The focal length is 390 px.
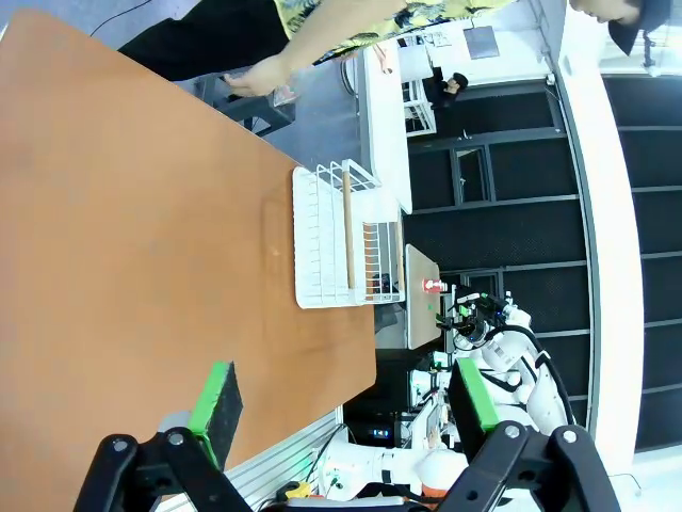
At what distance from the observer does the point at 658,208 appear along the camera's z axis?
3.70 m

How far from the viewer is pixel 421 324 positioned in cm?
231.8

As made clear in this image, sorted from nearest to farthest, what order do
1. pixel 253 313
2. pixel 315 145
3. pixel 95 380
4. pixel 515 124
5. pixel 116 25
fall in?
1. pixel 95 380
2. pixel 253 313
3. pixel 116 25
4. pixel 315 145
5. pixel 515 124

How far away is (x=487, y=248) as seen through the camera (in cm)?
489.8

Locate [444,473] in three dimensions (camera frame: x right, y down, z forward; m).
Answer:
(0.268, 0.541, 0.866)

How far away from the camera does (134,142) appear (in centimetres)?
43.6

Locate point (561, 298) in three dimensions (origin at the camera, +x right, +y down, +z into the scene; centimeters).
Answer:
(288.3, 47.3, 448.1)

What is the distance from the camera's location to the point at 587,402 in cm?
408.1

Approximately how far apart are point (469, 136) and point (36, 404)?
18.443 feet

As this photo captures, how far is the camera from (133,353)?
417 millimetres

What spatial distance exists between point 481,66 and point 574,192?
88.59 inches

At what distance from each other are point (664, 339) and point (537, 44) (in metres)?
4.27

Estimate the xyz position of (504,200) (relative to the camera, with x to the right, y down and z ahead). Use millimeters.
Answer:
(2214, -835, 4860)

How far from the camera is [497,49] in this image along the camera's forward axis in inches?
179.37

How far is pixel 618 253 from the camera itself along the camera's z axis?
3.96 metres

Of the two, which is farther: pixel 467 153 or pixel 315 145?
pixel 467 153

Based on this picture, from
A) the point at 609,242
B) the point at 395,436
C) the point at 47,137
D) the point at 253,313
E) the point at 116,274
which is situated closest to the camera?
the point at 47,137

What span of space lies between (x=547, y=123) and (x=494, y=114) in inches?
30.72

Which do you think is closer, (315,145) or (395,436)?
(395,436)

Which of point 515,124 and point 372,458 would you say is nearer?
point 372,458

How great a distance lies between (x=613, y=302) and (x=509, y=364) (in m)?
3.99

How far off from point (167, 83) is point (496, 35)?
5.41m

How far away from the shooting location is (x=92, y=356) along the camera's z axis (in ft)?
1.18
